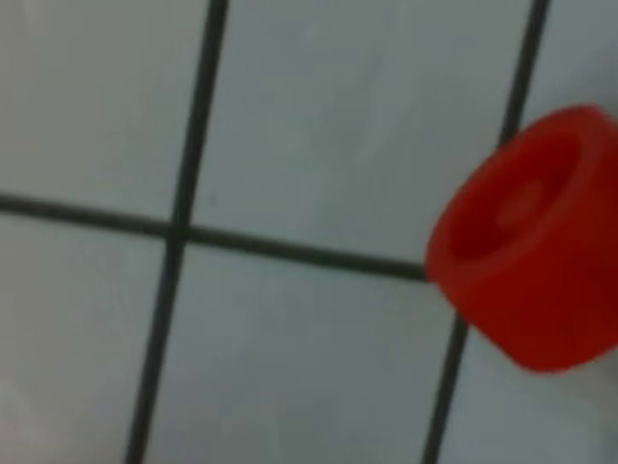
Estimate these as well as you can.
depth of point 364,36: 13.7 cm
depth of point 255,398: 14.4 cm
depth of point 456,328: 14.8 cm
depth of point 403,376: 14.7 cm
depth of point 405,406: 14.8 cm
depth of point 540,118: 14.2 cm
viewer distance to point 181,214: 13.7 cm
